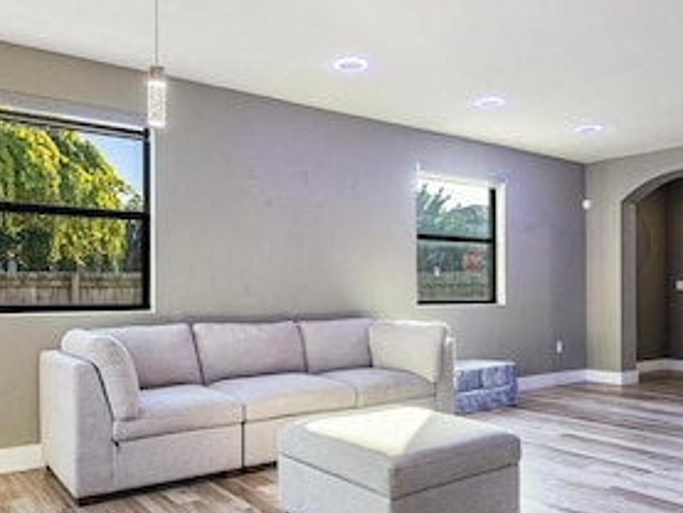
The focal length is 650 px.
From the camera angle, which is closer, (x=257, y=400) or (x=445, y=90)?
(x=257, y=400)

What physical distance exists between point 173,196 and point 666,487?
3.39 metres

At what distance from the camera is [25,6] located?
332 cm

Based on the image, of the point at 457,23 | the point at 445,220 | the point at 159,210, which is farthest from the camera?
the point at 445,220

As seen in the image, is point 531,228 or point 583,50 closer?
point 583,50

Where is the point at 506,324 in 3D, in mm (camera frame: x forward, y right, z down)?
(6509, 1649, 706)

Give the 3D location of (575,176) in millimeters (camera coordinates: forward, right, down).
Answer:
(7317, 2584, -857)

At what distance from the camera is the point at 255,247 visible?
15.5 feet

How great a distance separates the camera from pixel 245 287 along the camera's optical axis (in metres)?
4.65

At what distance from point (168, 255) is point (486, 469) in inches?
102

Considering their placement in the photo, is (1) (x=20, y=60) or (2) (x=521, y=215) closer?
(1) (x=20, y=60)

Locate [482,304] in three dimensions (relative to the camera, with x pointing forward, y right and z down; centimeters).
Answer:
(635, 137, 49)

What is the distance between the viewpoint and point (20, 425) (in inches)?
144

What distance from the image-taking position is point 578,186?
7330 mm

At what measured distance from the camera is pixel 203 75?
4.36m

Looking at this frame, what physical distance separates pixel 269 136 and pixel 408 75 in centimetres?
111

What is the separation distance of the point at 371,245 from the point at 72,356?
8.96ft

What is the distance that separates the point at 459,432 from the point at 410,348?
6.71ft

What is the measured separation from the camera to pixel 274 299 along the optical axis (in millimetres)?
4810

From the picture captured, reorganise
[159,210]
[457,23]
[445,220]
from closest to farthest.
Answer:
[457,23], [159,210], [445,220]

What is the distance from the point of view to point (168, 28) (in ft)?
11.7

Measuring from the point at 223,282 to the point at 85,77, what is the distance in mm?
1566

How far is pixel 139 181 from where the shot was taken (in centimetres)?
425
